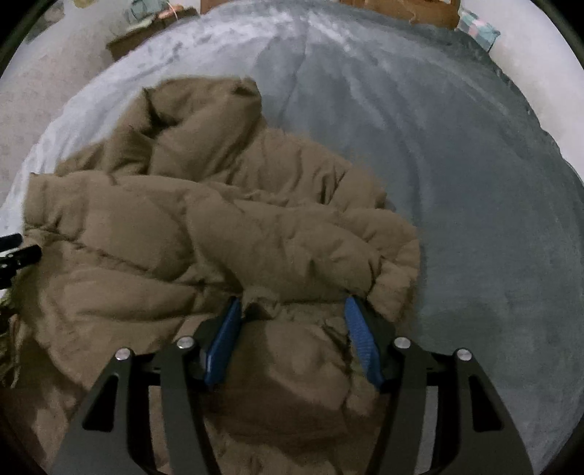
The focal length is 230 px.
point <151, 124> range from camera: 196 millimeters
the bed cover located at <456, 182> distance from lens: 208 millimeters
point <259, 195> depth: 151 millimeters
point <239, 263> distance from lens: 116 millimeters
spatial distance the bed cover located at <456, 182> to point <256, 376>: 274 millimeters
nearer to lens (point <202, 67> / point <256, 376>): point <256, 376>
